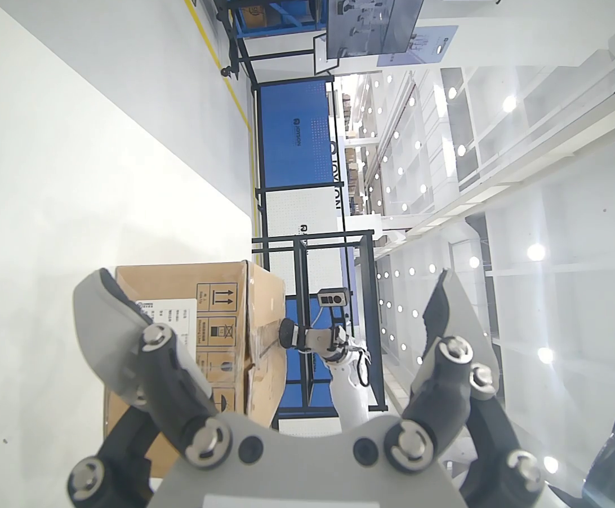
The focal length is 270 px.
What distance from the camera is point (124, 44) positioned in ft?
3.974

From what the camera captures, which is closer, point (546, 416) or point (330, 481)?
point (330, 481)

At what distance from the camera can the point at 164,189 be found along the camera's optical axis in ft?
1.442

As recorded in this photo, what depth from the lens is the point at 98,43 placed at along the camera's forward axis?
41.50 inches

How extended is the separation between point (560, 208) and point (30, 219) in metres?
5.850

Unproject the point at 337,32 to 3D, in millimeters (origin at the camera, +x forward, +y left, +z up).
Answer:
(2493, -283, 2081)

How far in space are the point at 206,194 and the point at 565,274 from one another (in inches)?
218.31

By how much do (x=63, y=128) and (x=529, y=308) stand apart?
5.851 meters

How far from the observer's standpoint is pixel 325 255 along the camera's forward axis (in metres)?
3.396

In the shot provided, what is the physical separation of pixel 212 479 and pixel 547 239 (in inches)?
223.21

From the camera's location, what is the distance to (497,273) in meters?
4.709

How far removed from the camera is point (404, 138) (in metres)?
5.927

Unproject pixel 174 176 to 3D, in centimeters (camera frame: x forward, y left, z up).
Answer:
(47.2, 23.4, 13.5)

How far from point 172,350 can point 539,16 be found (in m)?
4.668

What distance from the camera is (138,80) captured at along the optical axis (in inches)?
51.81

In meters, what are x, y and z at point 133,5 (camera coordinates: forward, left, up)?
(1.271, 0.871, 1.247)

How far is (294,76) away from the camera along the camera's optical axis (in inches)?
138.63

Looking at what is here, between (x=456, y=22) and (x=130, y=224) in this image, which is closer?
(x=130, y=224)

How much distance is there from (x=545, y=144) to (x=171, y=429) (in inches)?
213.10

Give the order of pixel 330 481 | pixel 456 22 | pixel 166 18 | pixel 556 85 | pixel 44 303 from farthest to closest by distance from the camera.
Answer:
pixel 556 85 > pixel 456 22 > pixel 166 18 > pixel 44 303 > pixel 330 481

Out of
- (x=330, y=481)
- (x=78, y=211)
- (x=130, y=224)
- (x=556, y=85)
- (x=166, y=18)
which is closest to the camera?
(x=330, y=481)

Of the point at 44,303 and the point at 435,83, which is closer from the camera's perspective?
the point at 44,303

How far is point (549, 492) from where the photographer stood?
412 millimetres
